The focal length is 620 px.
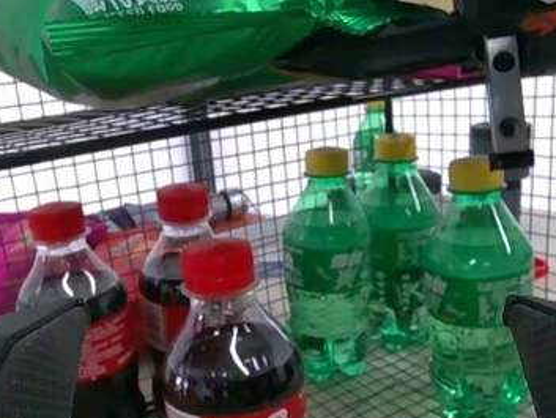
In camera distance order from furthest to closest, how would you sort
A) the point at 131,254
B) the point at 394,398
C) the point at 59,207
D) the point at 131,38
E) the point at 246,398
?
the point at 131,254
the point at 394,398
the point at 59,207
the point at 246,398
the point at 131,38

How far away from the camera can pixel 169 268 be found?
33.8 centimetres

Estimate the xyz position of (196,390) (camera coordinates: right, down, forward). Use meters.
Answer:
(-0.032, 0.072, 0.237)

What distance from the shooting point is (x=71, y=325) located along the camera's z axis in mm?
91

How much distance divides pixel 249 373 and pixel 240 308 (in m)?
0.026

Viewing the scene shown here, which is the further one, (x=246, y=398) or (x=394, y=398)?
(x=394, y=398)

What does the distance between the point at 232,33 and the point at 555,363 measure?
0.128 m

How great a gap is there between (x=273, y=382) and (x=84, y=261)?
0.136 meters

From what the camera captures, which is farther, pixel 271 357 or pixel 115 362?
pixel 115 362

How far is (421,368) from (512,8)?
0.993 ft

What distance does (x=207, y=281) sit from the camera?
0.782 ft

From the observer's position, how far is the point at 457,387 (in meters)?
0.360

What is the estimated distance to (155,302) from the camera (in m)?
0.337

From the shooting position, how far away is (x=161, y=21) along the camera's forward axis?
0.569 feet

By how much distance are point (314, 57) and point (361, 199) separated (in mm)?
257

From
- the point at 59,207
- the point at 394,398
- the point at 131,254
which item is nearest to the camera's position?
the point at 59,207

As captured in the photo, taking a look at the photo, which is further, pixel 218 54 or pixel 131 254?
pixel 131 254

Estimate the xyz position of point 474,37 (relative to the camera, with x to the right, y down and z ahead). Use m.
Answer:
(0.061, -0.053, 0.200)

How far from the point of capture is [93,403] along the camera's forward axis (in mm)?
316

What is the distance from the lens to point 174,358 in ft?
0.822

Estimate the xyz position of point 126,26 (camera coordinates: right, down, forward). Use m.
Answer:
(-0.042, -0.050, 0.171)

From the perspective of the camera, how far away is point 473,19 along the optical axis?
0.196 m

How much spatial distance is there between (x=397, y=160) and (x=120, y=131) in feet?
0.929
